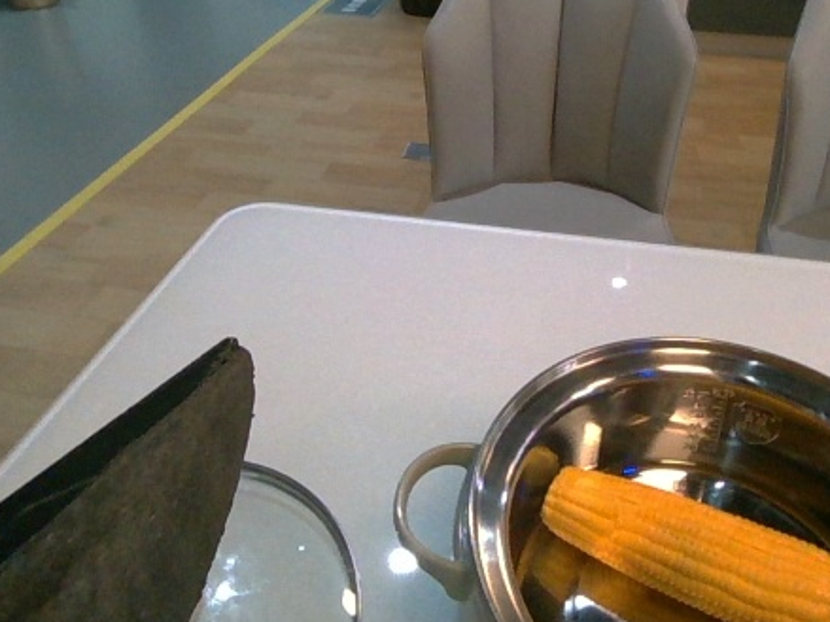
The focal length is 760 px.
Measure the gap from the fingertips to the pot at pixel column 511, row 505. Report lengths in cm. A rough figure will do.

29

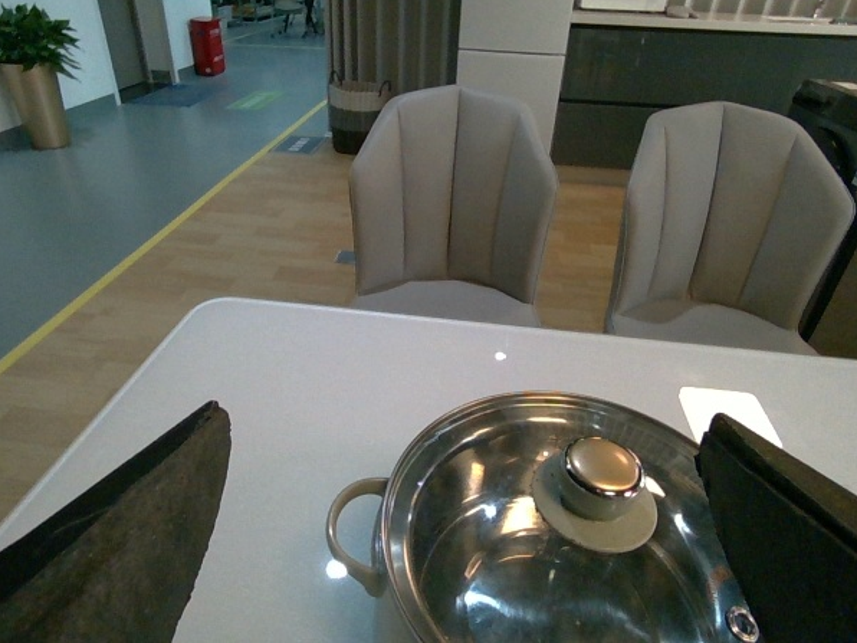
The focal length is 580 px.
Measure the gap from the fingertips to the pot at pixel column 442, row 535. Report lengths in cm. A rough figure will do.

34

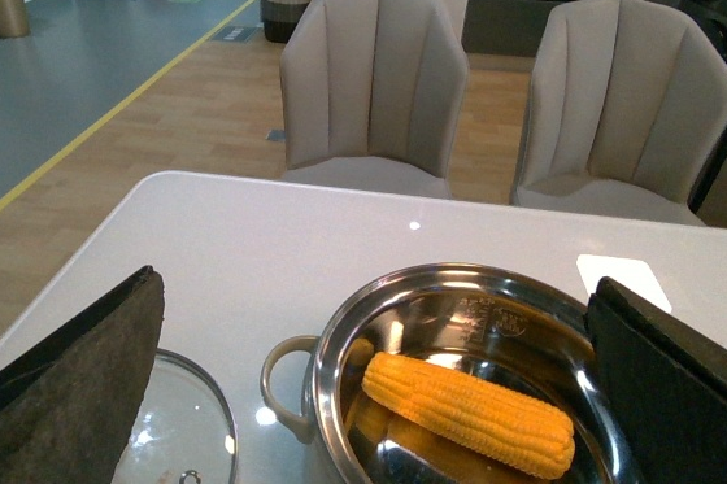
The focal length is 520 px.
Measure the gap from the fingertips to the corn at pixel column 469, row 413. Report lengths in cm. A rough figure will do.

34

